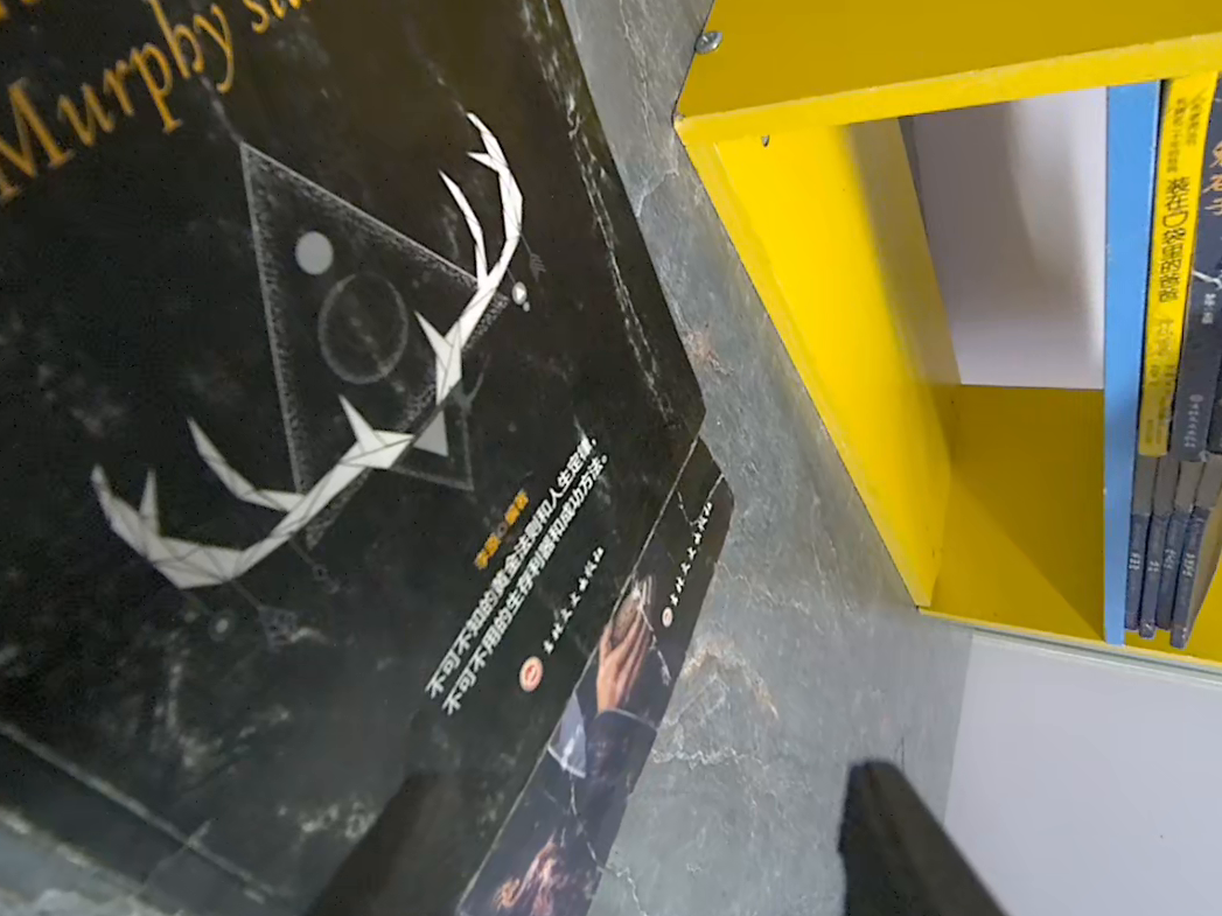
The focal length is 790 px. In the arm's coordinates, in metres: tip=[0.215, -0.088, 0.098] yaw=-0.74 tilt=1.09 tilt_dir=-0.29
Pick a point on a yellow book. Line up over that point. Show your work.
Yellow book: pixel (1196, 89)
Where the gripper would land: (301, 700)
Offset right in the picture ~ 0.186 m
Offset up in the picture ~ 0.112 m
Picture right, in the arm's axes = (cos(yaw), sin(yaw)) = (cos(-0.74), sin(-0.74)) = (0.738, -0.674)
Picture up, in the arm's axes = (-sin(yaw), cos(yaw)) = (0.674, 0.738)
Move = offset right * picture right + offset up * picture up = 0.186 * (0.738, -0.674) + 0.112 * (0.674, 0.738) = (0.213, -0.043) m
Target = tip + move = (0.215, -0.088) + (0.213, -0.043) = (0.428, -0.131) m
Length of the move = sqrt(0.213**2 + (-0.043)**2) = 0.217 m
Lined up to begin with (within 0.02 m)? 0.217 >= 0.02, so no
